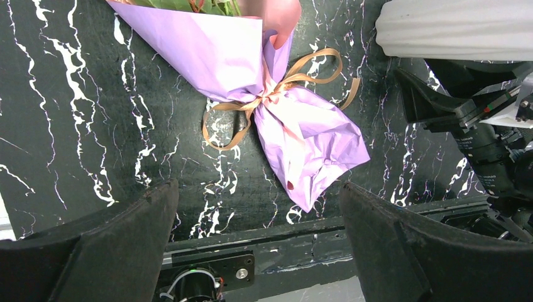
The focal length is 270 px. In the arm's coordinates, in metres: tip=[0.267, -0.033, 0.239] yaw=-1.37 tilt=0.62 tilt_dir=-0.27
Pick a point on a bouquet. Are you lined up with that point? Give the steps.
Bouquet: pixel (226, 50)
Going straight down, the gripper lands at: (207, 113)
Error right in the image ≈ 0.011 m
Error up in the image ≈ 0.073 m
Image right, in the arm's axes = (cos(yaw), sin(yaw)) = (cos(-1.37), sin(-1.37)) = (0.199, -0.980)
Image up, in the arm's axes = (-sin(yaw), cos(yaw)) = (0.980, 0.199)
Move = error right × image right + error up × image up = 0.011 × (0.199, -0.980) + 0.073 × (0.980, 0.199) = (0.074, 0.004) m
Goal = tip + move = (0.267, -0.033) + (0.074, 0.004) = (0.341, -0.029) m
Length of the move = √(0.074² + 0.004²) = 0.074 m
Lined up (within 0.02 m)? 0.074 ≥ 0.02, so no
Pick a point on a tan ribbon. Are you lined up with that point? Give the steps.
Tan ribbon: pixel (293, 77)
Going straight down, the gripper lands at: (207, 113)
Error right in the image ≈ 0.095 m
Error up in the image ≈ 0.046 m
Image right, in the arm's axes = (cos(yaw), sin(yaw)) = (cos(-1.37), sin(-1.37)) = (0.199, -0.980)
Image up, in the arm's axes = (-sin(yaw), cos(yaw)) = (0.980, 0.199)
Move = error right × image right + error up × image up = 0.095 × (0.199, -0.980) + 0.046 × (0.980, 0.199) = (0.064, -0.084) m
Goal = tip + move = (0.267, -0.033) + (0.064, -0.084) = (0.331, -0.117) m
Length of the move = √(0.064² + (-0.084)²) = 0.106 m
Lined up (within 0.02 m)? 0.106 ≥ 0.02, so no
